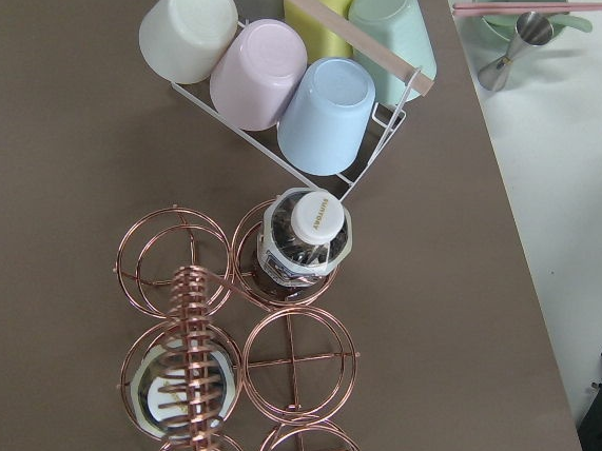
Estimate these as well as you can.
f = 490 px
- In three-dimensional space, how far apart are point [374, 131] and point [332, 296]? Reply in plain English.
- The real-world distance between point [374, 131] and point [332, 296] is approximately 7.2 in.
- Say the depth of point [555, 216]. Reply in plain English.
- The distance from the camera to point [555, 216] is 24.7 in.
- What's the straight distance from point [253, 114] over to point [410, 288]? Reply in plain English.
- Measured in 3D, the distance from point [253, 114] to point [410, 288] is 9.6 in.
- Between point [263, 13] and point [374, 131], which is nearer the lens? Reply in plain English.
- Of point [374, 131] and point [263, 13], the shallower in depth is point [263, 13].
